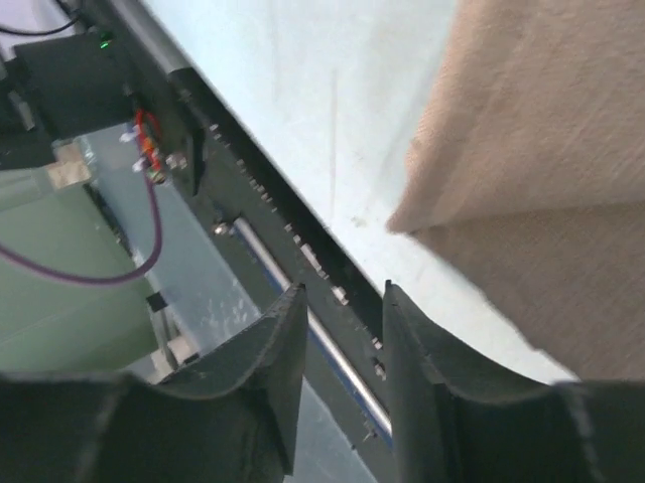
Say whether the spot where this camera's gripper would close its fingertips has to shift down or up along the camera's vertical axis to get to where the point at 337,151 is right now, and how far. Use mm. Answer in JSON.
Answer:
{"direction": "up", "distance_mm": 53}

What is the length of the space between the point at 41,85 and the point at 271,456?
29.6cm

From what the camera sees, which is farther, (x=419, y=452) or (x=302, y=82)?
(x=302, y=82)

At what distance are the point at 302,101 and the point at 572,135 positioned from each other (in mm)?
111

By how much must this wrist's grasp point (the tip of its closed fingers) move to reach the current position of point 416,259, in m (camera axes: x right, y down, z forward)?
(0.028, -0.010, 0.013)

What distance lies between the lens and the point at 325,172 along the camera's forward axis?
18.8 cm

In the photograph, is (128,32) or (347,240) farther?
(128,32)

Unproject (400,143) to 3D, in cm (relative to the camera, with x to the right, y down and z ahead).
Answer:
(2.6, -3.3, 14.4)

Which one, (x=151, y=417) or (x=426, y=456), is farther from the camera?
(x=426, y=456)

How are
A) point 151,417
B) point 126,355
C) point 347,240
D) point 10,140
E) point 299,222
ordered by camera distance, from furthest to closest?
point 126,355 > point 10,140 > point 299,222 > point 347,240 > point 151,417

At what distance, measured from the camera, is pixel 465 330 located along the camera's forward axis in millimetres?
157

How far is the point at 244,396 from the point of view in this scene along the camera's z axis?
6.0 centimetres

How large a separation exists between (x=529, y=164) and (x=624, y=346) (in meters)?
0.054

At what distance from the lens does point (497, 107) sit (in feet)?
0.352

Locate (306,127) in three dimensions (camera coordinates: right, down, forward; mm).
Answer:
(-6, -48, 184)

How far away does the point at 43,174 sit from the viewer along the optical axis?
65.2 cm

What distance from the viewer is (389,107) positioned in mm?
141

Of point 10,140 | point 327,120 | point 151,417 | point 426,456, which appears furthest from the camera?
point 10,140

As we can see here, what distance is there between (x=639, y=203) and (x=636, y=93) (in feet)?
0.079

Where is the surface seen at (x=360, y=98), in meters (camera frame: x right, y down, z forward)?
(0.013, -0.050, 0.150)

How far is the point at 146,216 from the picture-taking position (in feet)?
1.843

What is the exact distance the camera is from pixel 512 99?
0.103 m

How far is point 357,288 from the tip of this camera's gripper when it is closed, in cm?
6.1

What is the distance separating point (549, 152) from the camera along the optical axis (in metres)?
0.102

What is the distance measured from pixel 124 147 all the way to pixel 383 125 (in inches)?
16.40

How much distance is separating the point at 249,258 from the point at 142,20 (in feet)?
0.545

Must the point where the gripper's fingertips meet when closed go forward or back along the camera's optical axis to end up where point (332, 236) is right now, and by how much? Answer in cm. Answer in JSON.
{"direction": "forward", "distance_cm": 6.7}
